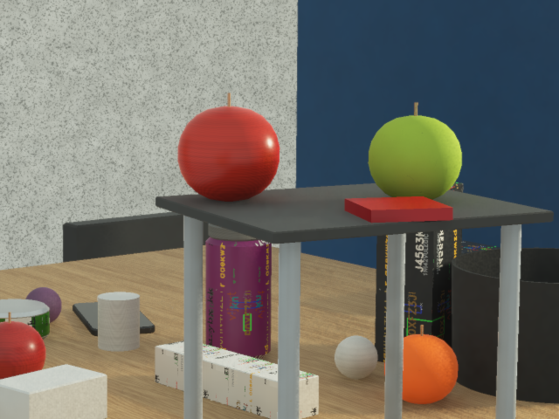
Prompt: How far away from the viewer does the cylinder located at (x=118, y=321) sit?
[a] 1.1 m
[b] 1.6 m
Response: b

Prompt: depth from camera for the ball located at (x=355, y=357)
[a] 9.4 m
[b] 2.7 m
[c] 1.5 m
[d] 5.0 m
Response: c

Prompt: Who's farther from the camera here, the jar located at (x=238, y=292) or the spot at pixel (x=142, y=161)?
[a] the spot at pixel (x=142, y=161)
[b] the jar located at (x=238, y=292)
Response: a

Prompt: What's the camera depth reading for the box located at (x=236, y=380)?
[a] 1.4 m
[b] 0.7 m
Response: a

